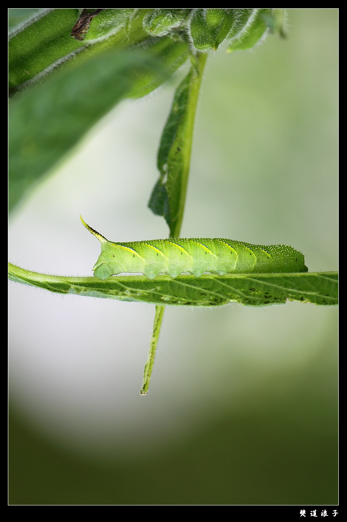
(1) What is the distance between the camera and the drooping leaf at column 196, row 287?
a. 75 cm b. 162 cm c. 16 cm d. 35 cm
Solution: c.
